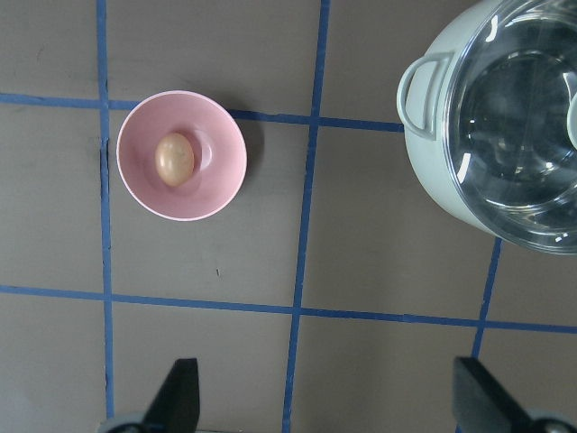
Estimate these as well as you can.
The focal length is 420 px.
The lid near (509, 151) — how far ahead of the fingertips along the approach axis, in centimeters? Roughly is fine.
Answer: The lid near (509, 151) is 28 centimeters ahead.
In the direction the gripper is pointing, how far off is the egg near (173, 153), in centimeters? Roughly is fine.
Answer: Roughly 30 centimeters.
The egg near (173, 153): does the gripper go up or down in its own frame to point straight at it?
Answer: It's up in the gripper's frame.
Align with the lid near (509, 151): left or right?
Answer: Easy: right.
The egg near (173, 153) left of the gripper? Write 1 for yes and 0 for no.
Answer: 1
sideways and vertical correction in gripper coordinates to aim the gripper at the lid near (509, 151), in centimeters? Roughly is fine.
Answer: It's 21 centimeters to the right and 10 centimeters up in the gripper's frame.
